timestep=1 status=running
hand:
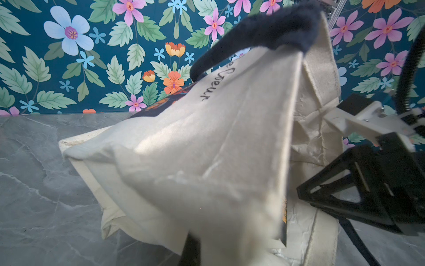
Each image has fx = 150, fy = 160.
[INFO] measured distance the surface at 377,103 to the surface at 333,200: 11 centimeters
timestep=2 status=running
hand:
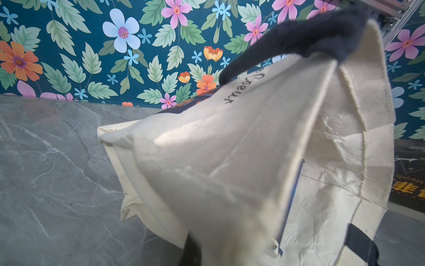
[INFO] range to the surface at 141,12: 37 centimeters
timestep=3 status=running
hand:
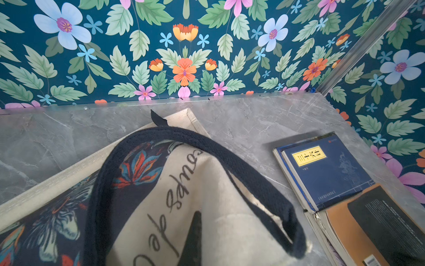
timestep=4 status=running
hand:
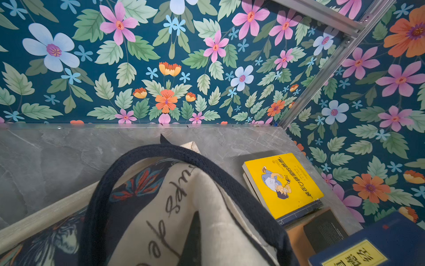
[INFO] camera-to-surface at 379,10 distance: 43 centimeters
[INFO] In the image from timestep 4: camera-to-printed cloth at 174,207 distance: 11 centimeters
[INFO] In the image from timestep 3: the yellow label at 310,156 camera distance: 37 centimeters
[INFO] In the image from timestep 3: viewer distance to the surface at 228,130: 43 centimeters
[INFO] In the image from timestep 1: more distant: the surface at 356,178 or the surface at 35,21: the surface at 35,21
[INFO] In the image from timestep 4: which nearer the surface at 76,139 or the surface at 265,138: the surface at 76,139
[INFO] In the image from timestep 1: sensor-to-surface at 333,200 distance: 16 centimeters
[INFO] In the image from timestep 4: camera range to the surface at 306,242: 35 centimeters
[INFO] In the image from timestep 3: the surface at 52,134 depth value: 36 centimeters
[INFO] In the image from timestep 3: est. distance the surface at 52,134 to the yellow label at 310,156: 63 centimeters
